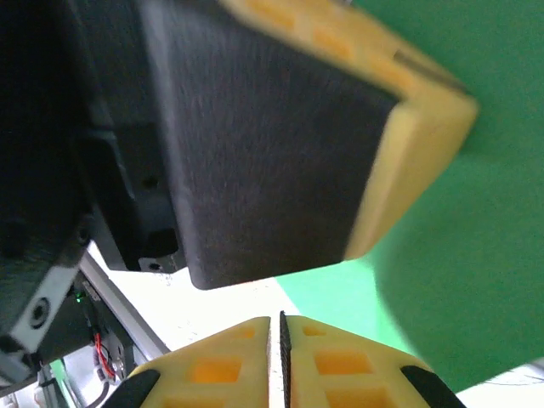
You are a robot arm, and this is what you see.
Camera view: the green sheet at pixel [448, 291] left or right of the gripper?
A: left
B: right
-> B
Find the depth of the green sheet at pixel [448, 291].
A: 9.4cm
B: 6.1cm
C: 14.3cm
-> A
